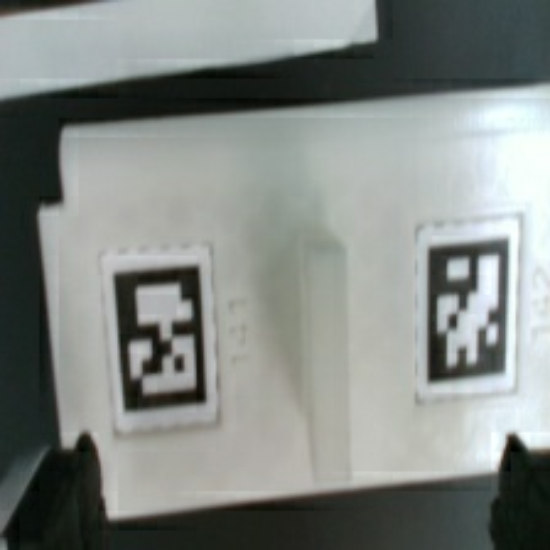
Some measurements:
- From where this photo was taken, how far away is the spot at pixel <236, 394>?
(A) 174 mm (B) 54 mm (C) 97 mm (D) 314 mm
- C
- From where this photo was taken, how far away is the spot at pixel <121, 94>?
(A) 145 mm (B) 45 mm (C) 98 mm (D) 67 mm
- C
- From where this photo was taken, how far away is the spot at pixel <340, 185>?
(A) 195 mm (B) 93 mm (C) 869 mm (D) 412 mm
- B
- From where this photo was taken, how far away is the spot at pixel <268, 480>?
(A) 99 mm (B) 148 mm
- A
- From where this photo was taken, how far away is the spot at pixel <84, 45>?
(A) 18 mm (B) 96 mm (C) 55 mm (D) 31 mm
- B
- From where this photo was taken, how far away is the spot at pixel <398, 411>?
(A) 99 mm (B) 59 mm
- A
